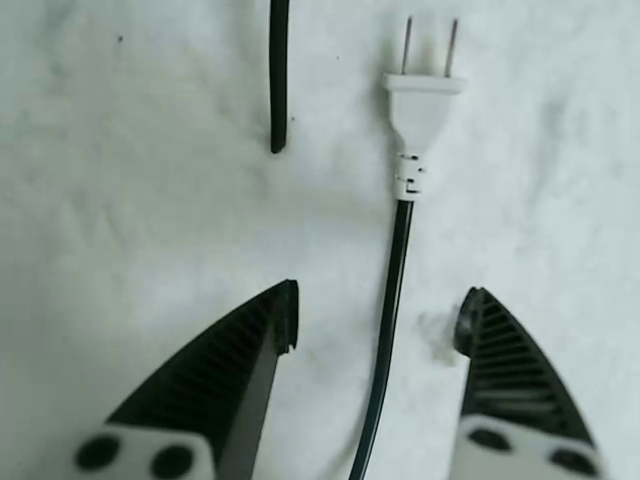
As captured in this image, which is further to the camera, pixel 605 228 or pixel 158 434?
pixel 605 228

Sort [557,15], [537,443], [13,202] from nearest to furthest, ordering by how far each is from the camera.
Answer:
[537,443]
[557,15]
[13,202]

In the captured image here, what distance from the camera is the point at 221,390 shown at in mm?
93

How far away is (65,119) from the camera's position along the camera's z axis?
15.1 cm

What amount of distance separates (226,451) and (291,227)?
86 millimetres

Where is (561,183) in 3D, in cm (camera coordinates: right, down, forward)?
(7.9, -1.9, 14.7)

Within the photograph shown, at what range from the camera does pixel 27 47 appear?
5.77 inches

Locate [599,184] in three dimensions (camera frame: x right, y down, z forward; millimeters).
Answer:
(91, -18, 147)

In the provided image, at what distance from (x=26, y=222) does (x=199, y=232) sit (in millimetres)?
60

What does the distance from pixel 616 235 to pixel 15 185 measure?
0.203 meters

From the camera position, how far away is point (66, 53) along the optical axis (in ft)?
0.481

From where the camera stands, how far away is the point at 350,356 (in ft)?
0.545

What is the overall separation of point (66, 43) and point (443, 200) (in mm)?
131

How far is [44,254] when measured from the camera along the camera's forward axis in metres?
0.163

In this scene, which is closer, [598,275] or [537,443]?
[537,443]

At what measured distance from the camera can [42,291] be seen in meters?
0.167

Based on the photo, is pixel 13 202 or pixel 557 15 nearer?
pixel 557 15

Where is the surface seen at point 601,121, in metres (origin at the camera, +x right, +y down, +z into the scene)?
(0.089, -0.037, 0.142)

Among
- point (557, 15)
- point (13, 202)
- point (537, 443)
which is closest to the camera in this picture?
point (537, 443)

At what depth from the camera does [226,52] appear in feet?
0.472

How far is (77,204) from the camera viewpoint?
6.23 inches

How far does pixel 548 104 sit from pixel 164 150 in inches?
4.90

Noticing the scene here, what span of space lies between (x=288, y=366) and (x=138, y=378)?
0.057m
